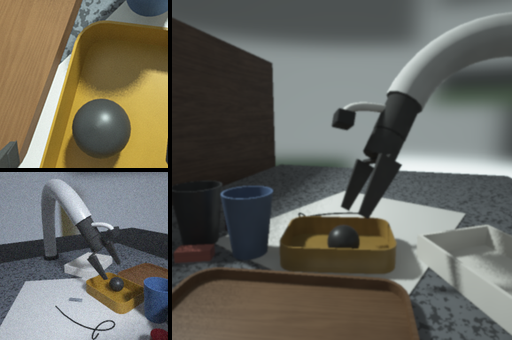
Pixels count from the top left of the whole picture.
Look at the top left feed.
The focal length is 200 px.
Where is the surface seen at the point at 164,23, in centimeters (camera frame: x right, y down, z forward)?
(8.8, -6.6, 21.7)

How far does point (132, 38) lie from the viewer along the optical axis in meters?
0.21

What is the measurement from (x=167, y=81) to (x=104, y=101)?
2.97 inches

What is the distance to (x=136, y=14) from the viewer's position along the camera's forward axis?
0.23 metres

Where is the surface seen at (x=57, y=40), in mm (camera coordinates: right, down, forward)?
(-30, -49, 227)

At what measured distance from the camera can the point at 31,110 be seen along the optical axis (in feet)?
0.71

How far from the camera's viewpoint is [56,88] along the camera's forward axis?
23.2 cm

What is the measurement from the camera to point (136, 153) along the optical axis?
0.630ft

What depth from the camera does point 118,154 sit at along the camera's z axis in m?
0.20

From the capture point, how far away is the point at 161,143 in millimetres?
189

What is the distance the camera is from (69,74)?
0.19 m

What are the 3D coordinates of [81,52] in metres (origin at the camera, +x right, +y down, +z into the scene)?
(-0.003, -0.034, 0.212)

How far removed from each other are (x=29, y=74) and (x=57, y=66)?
3.7 cm

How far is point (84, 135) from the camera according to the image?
158 millimetres
